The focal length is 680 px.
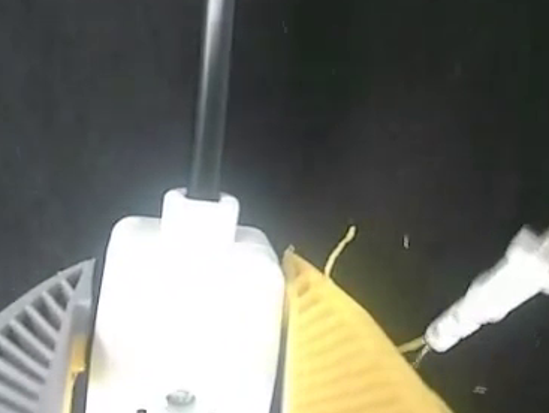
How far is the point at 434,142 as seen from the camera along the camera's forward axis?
0.176 m

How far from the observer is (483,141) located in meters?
0.178

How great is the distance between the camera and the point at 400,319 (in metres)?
0.196

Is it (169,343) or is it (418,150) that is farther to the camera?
(418,150)

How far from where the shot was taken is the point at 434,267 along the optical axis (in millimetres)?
190

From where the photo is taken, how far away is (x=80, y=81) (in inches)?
6.21

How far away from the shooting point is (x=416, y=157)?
177 millimetres

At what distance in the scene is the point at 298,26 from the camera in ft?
0.527

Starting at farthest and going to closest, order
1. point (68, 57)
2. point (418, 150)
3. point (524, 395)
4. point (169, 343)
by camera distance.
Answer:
point (524, 395) → point (418, 150) → point (68, 57) → point (169, 343)

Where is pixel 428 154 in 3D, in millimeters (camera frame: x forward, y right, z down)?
(177, 38, -13)

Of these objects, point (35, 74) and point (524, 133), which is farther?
point (524, 133)

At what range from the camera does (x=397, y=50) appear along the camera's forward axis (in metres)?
0.166

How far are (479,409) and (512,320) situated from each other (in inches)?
1.20

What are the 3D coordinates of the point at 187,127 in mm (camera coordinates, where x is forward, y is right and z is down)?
(166, -21, -19)

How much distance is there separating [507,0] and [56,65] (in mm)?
107

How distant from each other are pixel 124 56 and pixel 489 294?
0.116 metres

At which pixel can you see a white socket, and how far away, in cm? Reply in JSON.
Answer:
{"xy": [175, 373], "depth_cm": 11.9}

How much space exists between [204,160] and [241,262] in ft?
0.062
